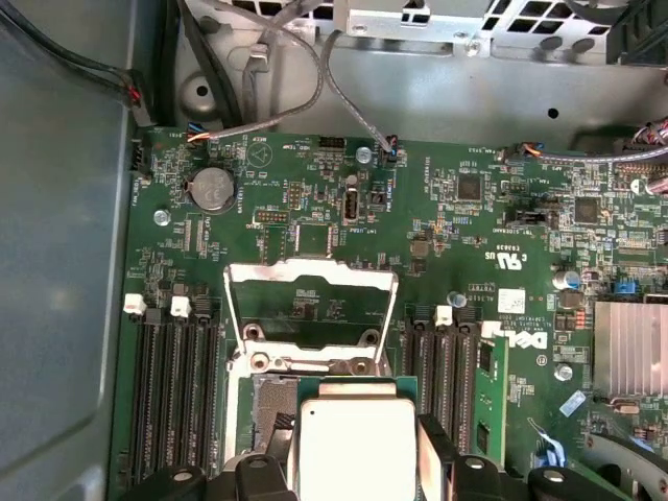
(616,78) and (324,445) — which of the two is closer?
(324,445)

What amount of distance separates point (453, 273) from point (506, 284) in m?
0.026

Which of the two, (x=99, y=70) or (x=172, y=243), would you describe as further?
(x=172, y=243)

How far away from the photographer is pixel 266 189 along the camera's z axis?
198 mm

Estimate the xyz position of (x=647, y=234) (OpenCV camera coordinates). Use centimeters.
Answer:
(15.4, -1.0, 20.0)

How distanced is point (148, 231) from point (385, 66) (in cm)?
14.7

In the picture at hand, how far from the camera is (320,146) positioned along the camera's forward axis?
0.195 metres

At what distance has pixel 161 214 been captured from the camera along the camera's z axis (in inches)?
7.67

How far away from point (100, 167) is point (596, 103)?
0.247m

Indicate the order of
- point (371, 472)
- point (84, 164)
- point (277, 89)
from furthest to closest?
point (277, 89) → point (84, 164) → point (371, 472)

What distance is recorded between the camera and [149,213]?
19.6 cm

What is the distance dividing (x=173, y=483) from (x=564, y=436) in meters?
0.181

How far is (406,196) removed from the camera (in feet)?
0.653

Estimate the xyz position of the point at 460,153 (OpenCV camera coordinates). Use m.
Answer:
(0.062, -0.049, 0.201)

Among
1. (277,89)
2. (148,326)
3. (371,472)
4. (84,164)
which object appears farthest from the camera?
(277,89)

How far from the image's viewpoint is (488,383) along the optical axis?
176 millimetres

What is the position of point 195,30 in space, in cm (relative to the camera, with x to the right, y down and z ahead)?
(-7.2, -11.6, 21.1)

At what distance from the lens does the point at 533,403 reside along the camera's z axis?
0.640 feet

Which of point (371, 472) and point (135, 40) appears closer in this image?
point (371, 472)

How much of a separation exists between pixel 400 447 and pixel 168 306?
12.1 centimetres

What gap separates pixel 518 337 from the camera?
7.74 inches

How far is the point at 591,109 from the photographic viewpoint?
0.217m

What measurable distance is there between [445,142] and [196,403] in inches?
6.75
